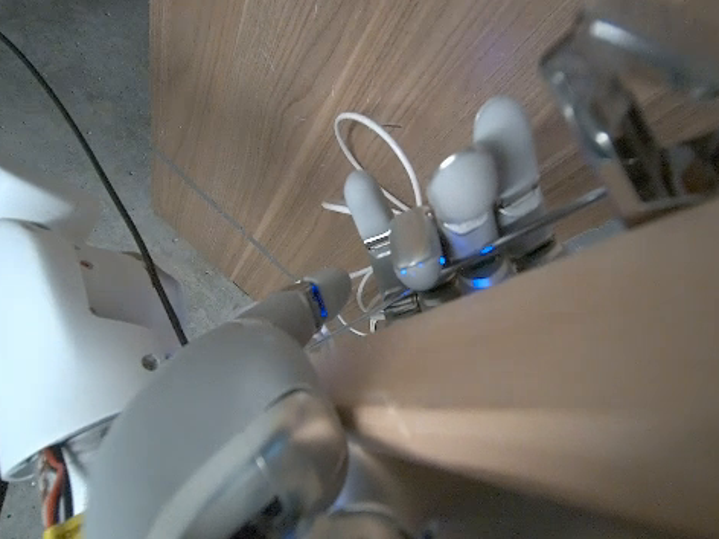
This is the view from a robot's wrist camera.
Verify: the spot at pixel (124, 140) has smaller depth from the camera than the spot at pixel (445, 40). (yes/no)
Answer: No
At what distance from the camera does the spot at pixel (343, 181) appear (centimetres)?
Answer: 41.5
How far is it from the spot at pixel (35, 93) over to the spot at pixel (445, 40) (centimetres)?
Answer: 89.9
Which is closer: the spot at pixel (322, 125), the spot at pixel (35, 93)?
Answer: spot at pixel (322, 125)
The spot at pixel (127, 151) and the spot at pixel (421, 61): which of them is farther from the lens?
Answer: spot at pixel (127, 151)
